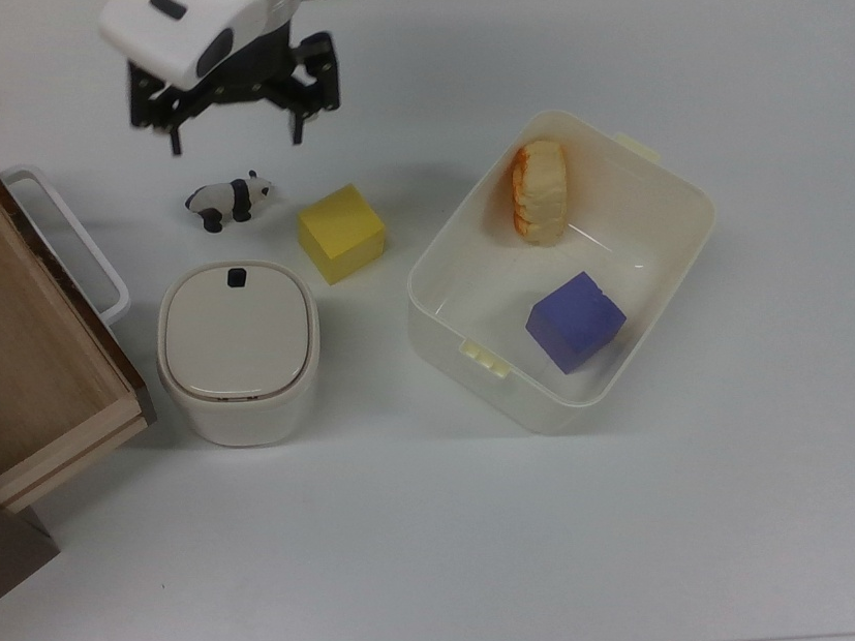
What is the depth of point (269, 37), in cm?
56.0
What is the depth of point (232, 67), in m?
0.575
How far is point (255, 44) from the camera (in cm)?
55.9
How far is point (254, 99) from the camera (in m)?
0.651
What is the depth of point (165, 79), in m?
0.510
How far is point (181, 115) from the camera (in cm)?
64.2
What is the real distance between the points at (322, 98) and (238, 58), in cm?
10.9
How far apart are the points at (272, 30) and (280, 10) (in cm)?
2.6
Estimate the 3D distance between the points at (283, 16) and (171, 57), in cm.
7.9
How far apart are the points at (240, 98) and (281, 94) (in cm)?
3.0
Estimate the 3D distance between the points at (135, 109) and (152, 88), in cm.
2.4
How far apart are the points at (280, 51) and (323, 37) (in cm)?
5.9
